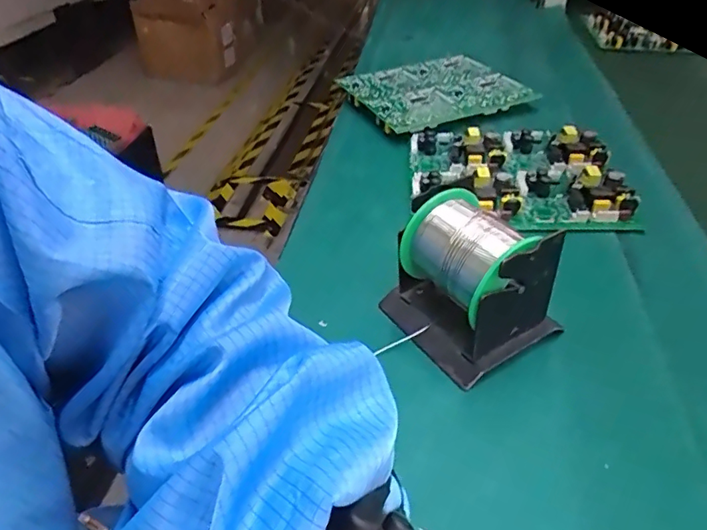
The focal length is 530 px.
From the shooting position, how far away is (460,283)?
326 mm

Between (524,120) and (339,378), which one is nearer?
(339,378)

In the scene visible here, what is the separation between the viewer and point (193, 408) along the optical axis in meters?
0.235

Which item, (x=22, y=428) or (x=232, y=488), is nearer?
(x=232, y=488)

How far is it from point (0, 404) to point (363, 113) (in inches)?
19.33

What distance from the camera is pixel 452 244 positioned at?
0.332 metres

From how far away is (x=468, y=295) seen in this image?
32.1 cm

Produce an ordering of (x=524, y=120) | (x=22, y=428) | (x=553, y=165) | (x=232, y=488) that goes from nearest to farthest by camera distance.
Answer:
(x=232, y=488), (x=22, y=428), (x=553, y=165), (x=524, y=120)

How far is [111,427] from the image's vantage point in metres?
0.265

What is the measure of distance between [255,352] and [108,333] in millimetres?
65

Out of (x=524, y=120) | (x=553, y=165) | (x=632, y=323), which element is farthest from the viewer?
(x=524, y=120)

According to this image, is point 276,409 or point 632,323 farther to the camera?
point 632,323

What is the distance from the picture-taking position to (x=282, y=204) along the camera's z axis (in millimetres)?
1854

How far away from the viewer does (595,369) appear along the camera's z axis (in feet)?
1.123

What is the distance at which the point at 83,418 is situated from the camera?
256 mm

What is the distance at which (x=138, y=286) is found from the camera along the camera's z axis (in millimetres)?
226

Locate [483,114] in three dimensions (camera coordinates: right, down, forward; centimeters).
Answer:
(14.7, -17.1, 59.8)

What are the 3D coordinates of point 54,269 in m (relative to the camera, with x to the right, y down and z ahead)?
(-0.113, 0.002, 0.199)

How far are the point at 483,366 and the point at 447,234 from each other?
85 mm

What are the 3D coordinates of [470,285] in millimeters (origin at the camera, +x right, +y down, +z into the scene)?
(71, 12, 319)

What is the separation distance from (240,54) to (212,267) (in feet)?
8.931

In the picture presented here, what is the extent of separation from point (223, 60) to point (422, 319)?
2.614 m

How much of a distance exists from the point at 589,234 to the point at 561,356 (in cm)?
14.2
